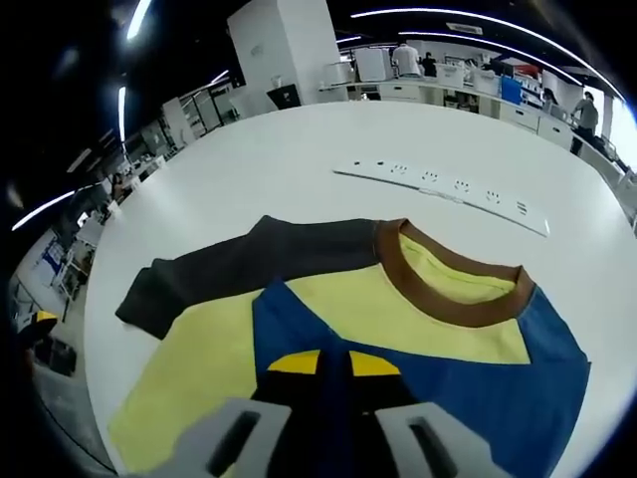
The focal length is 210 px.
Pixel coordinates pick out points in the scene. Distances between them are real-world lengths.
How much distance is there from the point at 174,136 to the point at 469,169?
263.06 inches

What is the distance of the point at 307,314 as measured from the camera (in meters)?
0.143

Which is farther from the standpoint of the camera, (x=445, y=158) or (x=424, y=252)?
(x=445, y=158)

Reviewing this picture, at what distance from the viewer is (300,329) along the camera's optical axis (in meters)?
0.135

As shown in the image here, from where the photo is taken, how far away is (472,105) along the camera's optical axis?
104.52 inches

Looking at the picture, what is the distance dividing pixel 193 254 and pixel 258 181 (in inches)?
6.43

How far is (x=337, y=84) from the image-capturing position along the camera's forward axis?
1755 millimetres

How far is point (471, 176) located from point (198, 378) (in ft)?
1.230

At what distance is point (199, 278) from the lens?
19.1cm

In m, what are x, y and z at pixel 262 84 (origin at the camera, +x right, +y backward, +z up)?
(-0.917, -2.048, 2.318)

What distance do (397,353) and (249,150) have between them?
1.825ft

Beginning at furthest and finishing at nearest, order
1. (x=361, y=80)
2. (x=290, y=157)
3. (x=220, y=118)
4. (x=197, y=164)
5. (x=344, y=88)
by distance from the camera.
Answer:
(x=220, y=118) → (x=344, y=88) → (x=361, y=80) → (x=197, y=164) → (x=290, y=157)

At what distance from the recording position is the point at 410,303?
0.438ft

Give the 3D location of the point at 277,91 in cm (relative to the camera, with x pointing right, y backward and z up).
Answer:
(-59.8, -180.6, 186.2)

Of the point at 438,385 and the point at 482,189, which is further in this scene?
the point at 482,189

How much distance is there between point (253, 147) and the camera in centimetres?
49.0

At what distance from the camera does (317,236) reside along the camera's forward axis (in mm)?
195

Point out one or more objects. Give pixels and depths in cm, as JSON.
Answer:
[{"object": "power strip", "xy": [438, 183], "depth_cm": 22.1}, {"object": "collar", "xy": [453, 300], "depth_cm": 12.6}]
